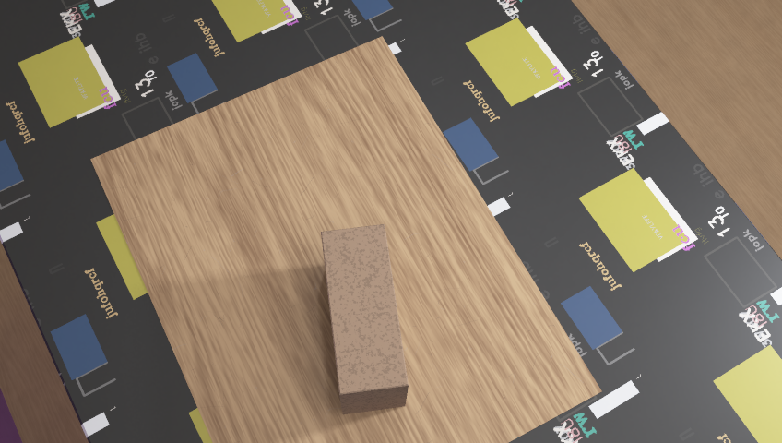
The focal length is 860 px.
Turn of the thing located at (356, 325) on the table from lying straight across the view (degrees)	82
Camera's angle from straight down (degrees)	24
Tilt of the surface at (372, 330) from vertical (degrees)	90
